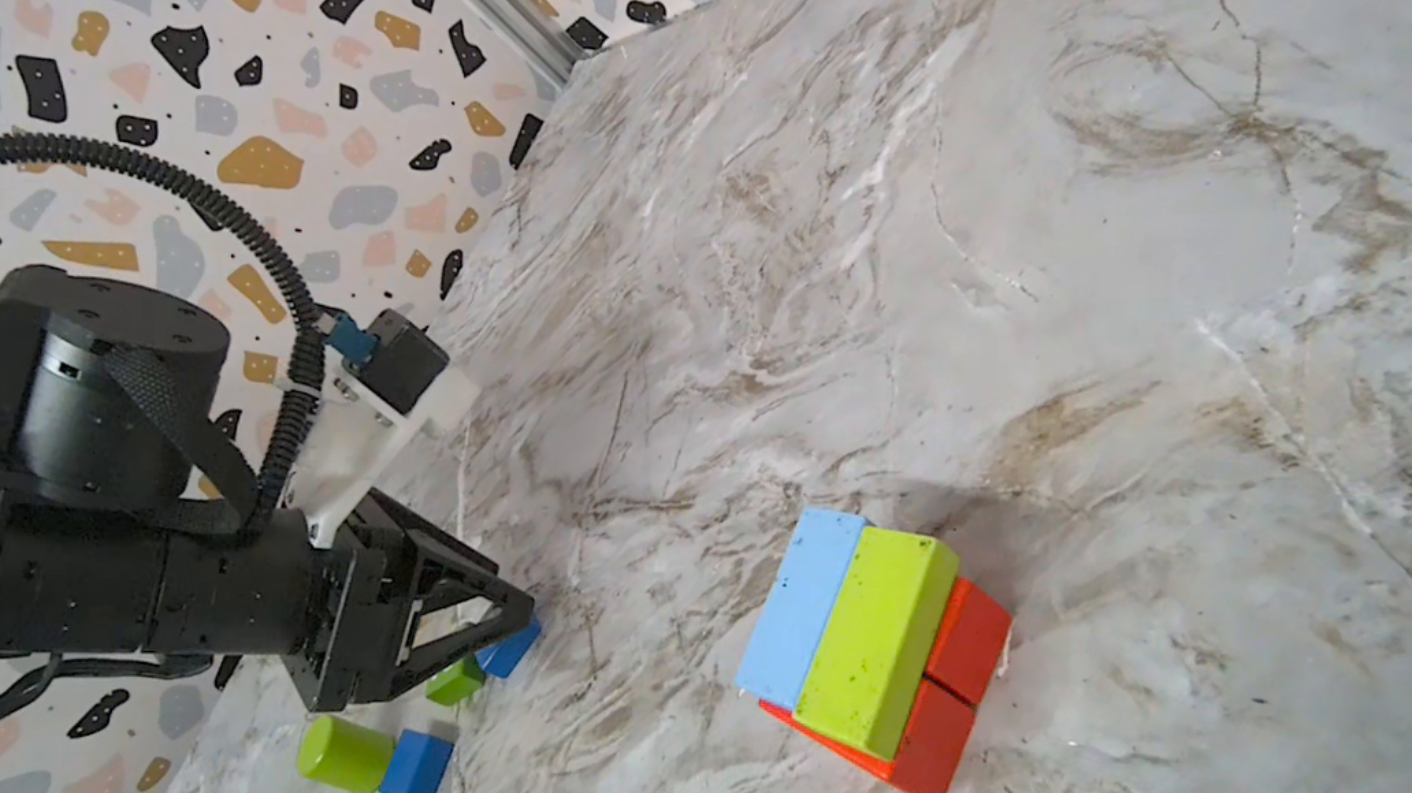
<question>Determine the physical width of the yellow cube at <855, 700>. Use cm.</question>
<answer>about 3.2 cm</answer>
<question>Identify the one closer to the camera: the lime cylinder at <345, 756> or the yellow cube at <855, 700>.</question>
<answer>the yellow cube</answer>
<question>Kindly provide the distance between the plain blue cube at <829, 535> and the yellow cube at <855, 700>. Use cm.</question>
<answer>about 5.5 cm</answer>
